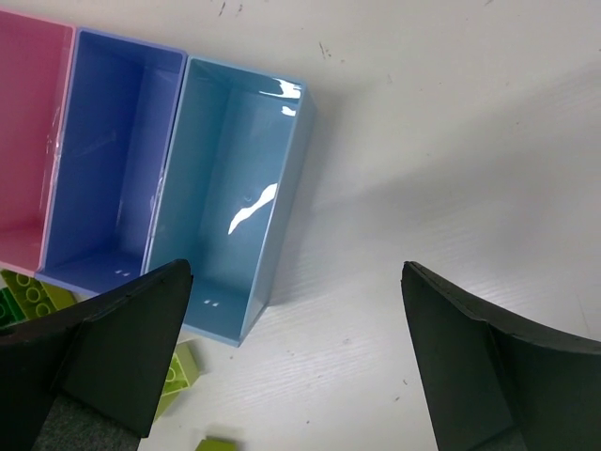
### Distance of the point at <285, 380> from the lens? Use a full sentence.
The point at <285, 380> sits 30.8 cm from the camera.

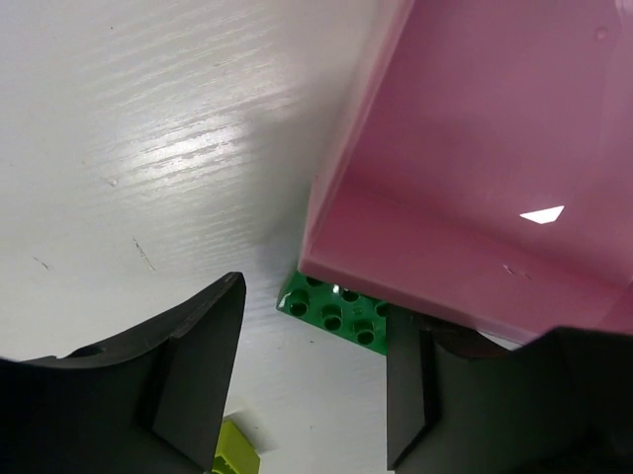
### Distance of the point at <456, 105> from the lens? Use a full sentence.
The point at <456, 105> sits 14.0 cm from the camera.

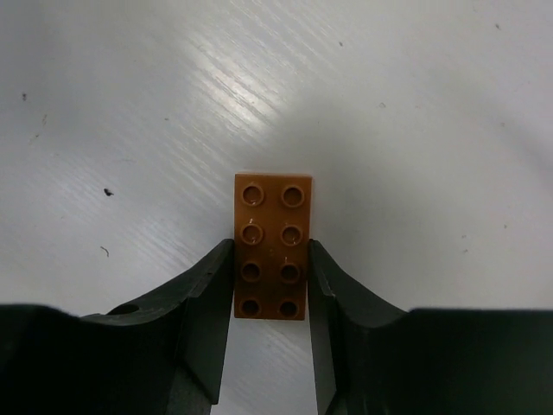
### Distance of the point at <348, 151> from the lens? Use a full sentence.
The point at <348, 151> sits 14.4 cm from the camera.

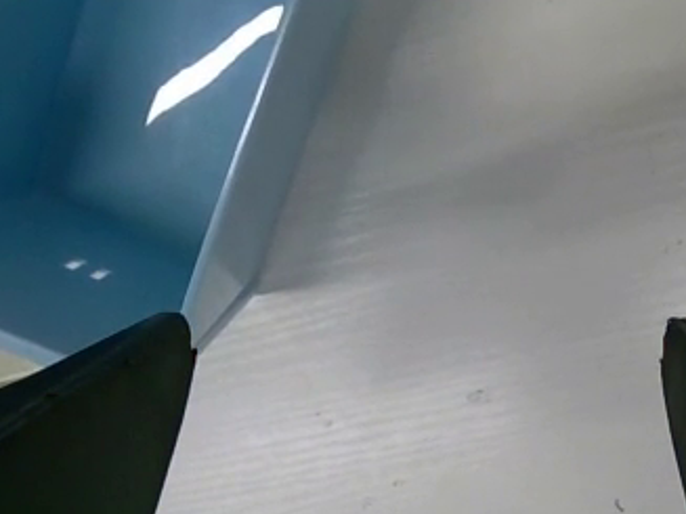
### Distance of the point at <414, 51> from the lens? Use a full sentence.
The point at <414, 51> sits 22.2 cm from the camera.

